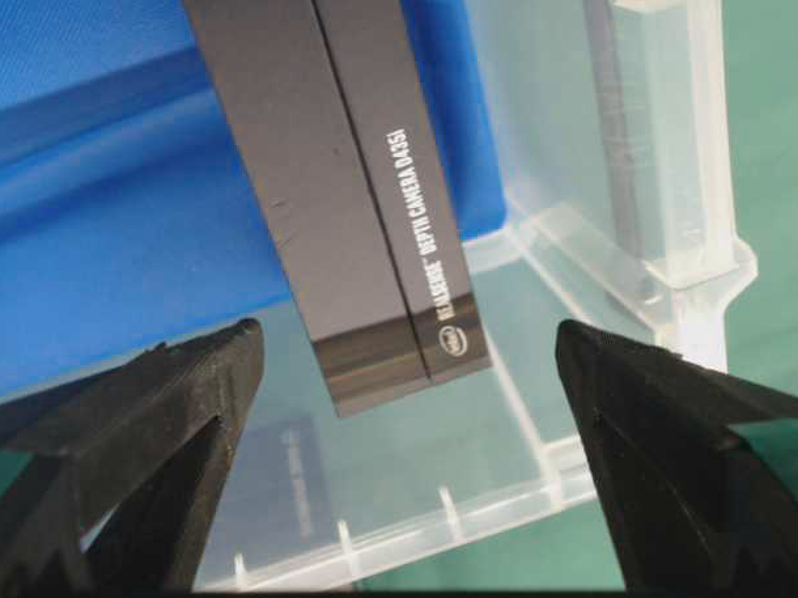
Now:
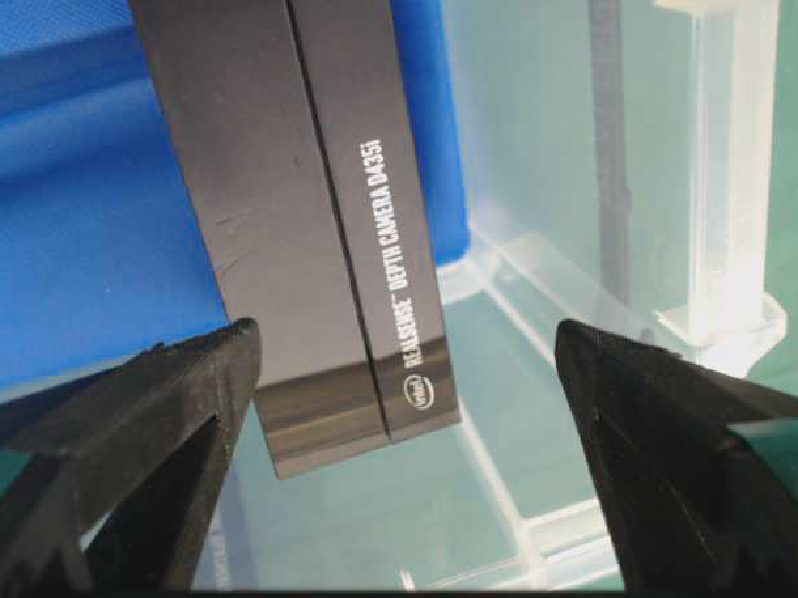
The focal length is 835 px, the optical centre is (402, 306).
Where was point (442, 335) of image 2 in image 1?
[469, 291]
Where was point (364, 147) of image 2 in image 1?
[390, 136]
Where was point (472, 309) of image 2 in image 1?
[513, 273]
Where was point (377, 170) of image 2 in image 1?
[403, 155]
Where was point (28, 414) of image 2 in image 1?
on the gripper
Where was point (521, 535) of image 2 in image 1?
[542, 457]
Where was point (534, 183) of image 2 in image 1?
[555, 157]
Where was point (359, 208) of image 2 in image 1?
[390, 187]
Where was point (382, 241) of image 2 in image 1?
[412, 213]
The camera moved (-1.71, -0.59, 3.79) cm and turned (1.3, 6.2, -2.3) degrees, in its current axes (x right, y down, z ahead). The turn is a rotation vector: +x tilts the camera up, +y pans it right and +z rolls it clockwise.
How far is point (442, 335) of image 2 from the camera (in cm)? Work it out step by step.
Match in image 1: (469, 291)
Lens distortion: small
Without the rotation = (469, 291) rotated by (-1.3, -6.2, 2.3) degrees = (379, 311)
Parallax in x = 379 - 442 = -63 px
Pixels from centre = 379 - 402 = -23 px
Depth = (focal length · move right - pixels from centre · move ahead) / parallax = (835 · (-1.71) - (-23) · 3.79) / (-63) = (-1427.85 - (-87.17)) / (-63) = -1340.68 / (-63) = 21.3 cm
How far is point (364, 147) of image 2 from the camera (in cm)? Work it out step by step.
Match in image 1: (390, 136)
Lens distortion: small
Without the rotation = (390, 136) rotated by (-1.3, -6.2, 2.3) degrees = (306, 152)
Parallax in x = 306 - 364 = -58 px
Pixels from centre = 306 - 402 = -96 px
Depth = (focal length · move right - pixels from centre · move ahead) / parallax = (835 · (-1.71) - (-96) · 3.79) / (-58) = (-1427.85 - (-363.84)) / (-58) = -1064.01 / (-58) = 18.3 cm
